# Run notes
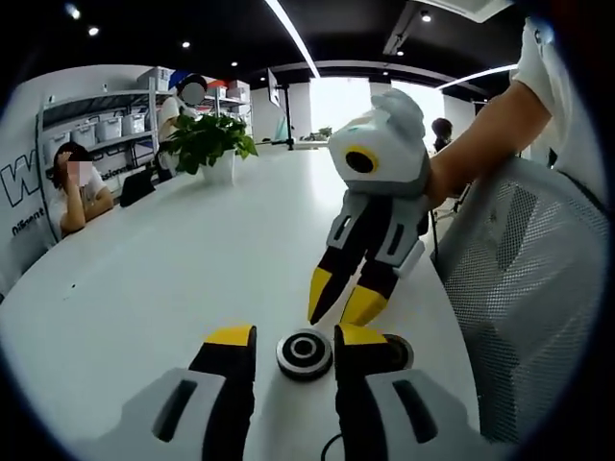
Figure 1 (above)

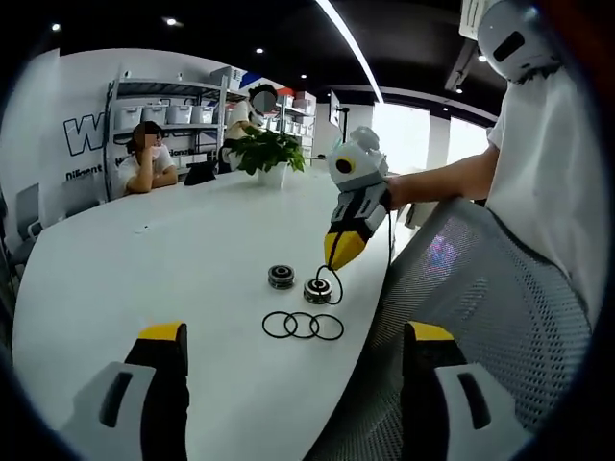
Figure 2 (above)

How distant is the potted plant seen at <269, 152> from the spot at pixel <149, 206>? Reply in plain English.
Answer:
Roughly 57.5 cm.
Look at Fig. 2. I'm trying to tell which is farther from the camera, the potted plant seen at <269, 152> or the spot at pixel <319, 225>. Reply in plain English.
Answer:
The potted plant seen at <269, 152> is the more distant one.
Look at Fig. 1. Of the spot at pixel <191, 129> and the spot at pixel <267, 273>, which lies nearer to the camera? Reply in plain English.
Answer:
The spot at pixel <267, 273> is closer to the camera.
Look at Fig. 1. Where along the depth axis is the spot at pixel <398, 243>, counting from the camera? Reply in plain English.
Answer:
It's roughly 14.0 cm from the lens.
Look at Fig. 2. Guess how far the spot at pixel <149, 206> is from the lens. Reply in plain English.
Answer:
That's 61.3 cm.
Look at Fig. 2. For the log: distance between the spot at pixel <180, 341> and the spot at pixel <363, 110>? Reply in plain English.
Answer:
The distance is about 638.9 cm.
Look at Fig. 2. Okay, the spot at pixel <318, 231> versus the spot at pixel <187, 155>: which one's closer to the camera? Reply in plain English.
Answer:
The closer one is the spot at pixel <318, 231>.
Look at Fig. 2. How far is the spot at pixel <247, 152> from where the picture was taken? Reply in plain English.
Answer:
I'd say 88.5 cm.
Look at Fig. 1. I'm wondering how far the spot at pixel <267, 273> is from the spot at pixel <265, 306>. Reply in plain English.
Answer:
Looks like 5.7 cm.
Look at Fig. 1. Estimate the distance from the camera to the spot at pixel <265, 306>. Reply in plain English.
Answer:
Depth: 19.8 cm.
